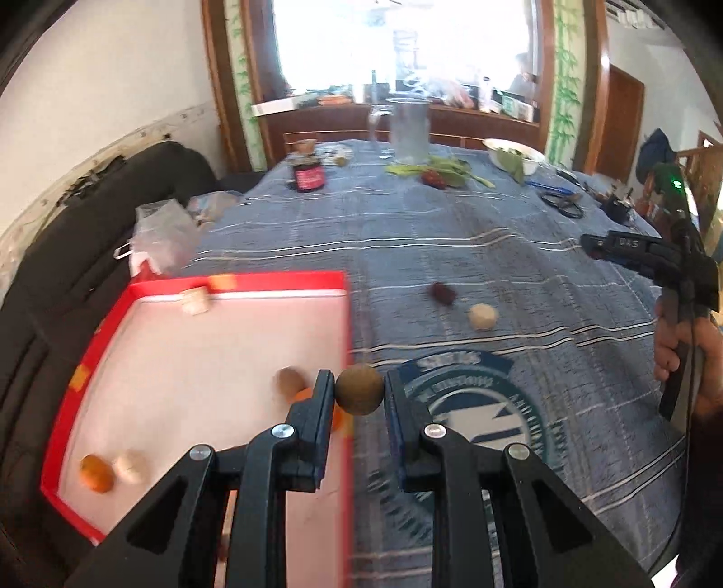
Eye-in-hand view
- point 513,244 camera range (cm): 29.0
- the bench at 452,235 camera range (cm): 32.2
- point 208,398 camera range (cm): 18.1
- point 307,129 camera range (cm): 99.2
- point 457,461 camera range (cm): 6.3
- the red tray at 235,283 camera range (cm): 25.1
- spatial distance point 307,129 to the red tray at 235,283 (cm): 104.0
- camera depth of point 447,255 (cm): 29.6
